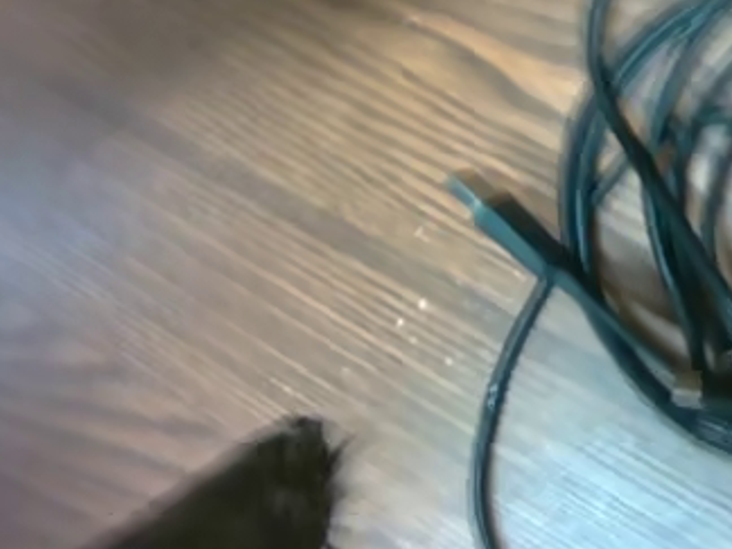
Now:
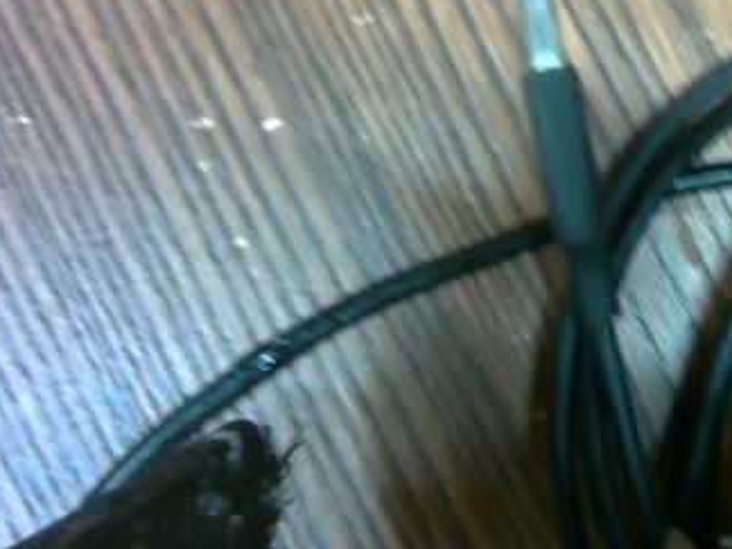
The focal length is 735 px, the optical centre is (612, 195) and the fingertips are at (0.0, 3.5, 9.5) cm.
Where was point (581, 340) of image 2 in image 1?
[586, 309]
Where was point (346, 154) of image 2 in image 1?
[457, 294]
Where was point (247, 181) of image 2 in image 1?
[430, 334]
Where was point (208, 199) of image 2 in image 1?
[423, 352]
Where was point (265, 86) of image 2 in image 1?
[408, 290]
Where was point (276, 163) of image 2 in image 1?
[436, 318]
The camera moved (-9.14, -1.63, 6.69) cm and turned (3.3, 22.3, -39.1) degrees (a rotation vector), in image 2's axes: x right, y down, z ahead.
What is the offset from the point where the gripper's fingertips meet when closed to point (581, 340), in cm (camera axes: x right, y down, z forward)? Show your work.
In image 1: (586, 309)
Lens distortion: small
Without the rotation = (586, 309) rotated by (-3.3, -22.3, 39.1) degrees = (208, 215)
Parallax in x = 208 - 581 = -373 px
Pixels from centre = 208 - 612 = -404 px
Depth = (focal length · move right - pixels from centre · move ahead) / parallax = (735 · (-9.14) - (-404) · 6.69) / (-373) = (-6717.9 - (-2702.76)) / (-373) = -4015.14 / (-373) = 10.8 cm
Right of the camera = (x - centre x) · depth / focal length = (581 - 612) · 10.8 / 735 = -0.5 cm
Down from the camera = (y - centre y) · depth / focal length = (340 - 195) · 10.8 / 735 = 2.1 cm
Offset = (right, down, depth) - fingertips = (-0.5, 2.1, 10.8) - (0.0, 3.5, 9.5) = (-0.5, -1.4, 1.3) cm
If I closed now, would that point be between the fingertips? no
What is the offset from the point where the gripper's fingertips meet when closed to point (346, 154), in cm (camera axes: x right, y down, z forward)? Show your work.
In image 1: (457, 294)
Lens distortion: small
Without the rotation = (457, 294) rotated by (-3.3, -22.3, 39.1) degrees = (83, 106)
Parallax in x = 83 - 346 = -263 px
Pixels from centre = 83 - 612 = -529 px
Depth = (focal length · move right - pixels from centre · move ahead) / parallax = (735 · (-9.14) - (-529) · 6.69) / (-263) = (-6717.9 - (-3539.01)) / (-263) = -3178.89 / (-263) = 12.1 cm
Right of the camera = (x - centre x) · depth / focal length = (346 - 612) · 12.1 / 735 = -4.4 cm
Down from the camera = (y - centre y) · depth / focal length = (154 - 195) · 12.1 / 735 = -0.7 cm
Offset = (right, down, depth) - fingertips = (-4.4, -0.7, 12.1) - (0.0, 3.5, 9.5) = (-4.4, -4.2, 2.6) cm
If I closed now, would that point be between the fingertips? no
